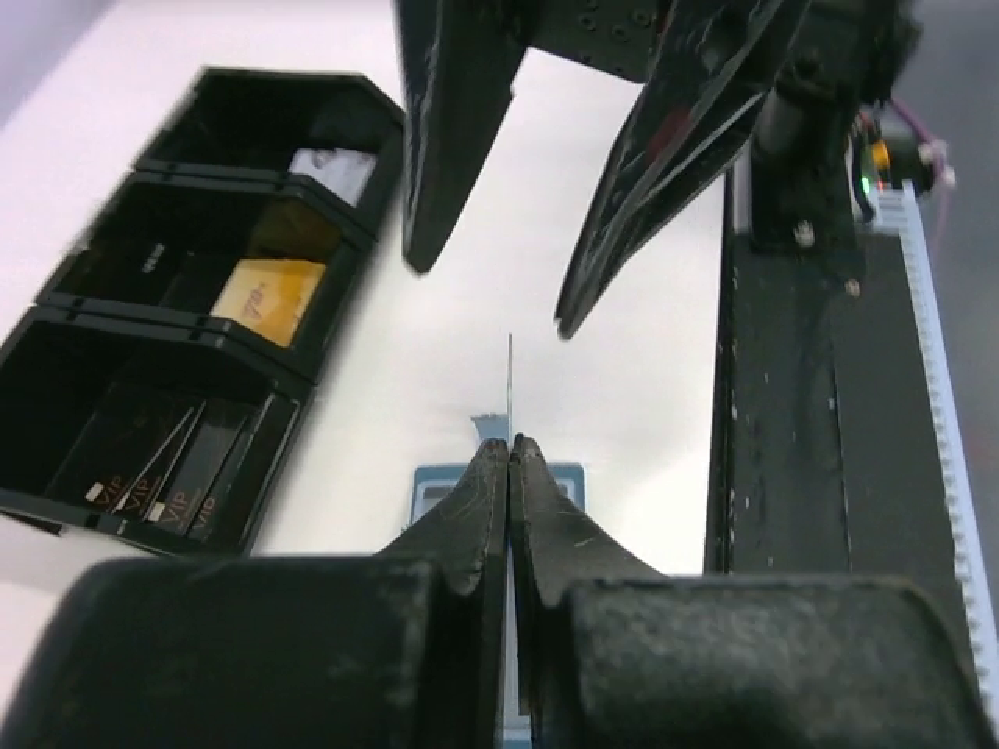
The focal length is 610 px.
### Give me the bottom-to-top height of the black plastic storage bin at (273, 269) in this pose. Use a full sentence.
The black plastic storage bin at (273, 269) stands 3.1 inches high.

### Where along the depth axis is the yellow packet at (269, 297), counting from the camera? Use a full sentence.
The picture puts the yellow packet at (269, 297) at a depth of 17.6 inches.

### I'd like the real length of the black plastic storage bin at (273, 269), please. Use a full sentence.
The longest side of the black plastic storage bin at (273, 269) is approximately 7.2 inches.

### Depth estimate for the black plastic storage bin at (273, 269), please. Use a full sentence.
Seen from the camera, the black plastic storage bin at (273, 269) lies at a depth of 18.2 inches.

